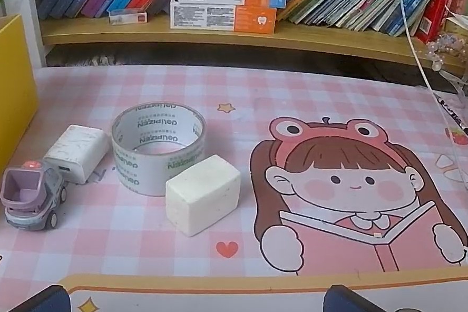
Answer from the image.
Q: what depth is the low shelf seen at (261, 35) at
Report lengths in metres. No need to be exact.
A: approx. 0.51 metres
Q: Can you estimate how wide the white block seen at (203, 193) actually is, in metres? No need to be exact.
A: approx. 0.07 metres
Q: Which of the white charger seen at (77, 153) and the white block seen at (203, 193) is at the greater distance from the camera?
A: the white charger
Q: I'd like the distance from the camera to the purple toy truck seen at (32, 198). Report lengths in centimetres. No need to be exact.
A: approx. 28 centimetres
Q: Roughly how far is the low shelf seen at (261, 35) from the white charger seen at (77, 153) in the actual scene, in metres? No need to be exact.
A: approx. 0.32 metres
